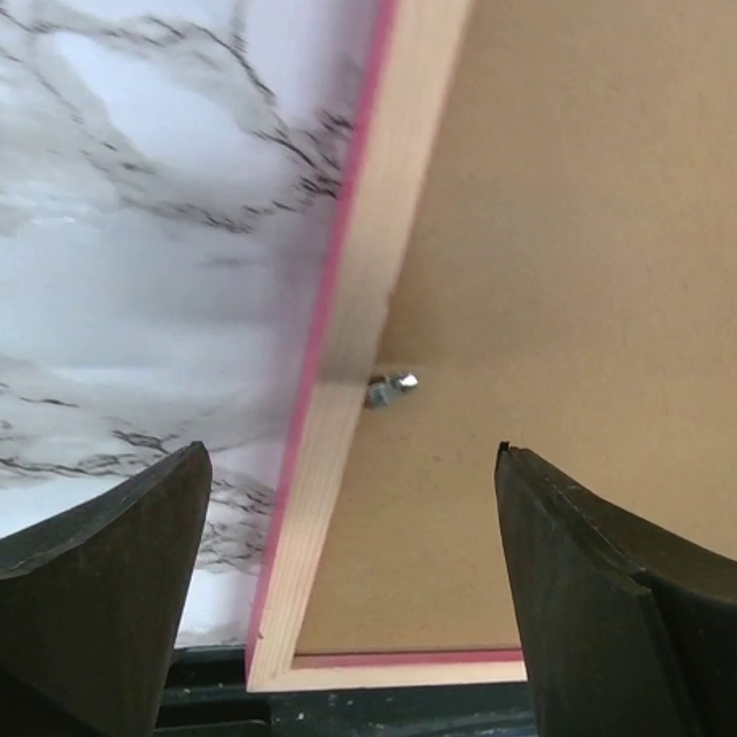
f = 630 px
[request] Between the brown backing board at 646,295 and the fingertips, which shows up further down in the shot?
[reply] the fingertips
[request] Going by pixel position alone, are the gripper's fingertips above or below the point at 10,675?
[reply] above
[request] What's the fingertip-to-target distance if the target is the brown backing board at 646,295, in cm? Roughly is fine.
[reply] 11 cm
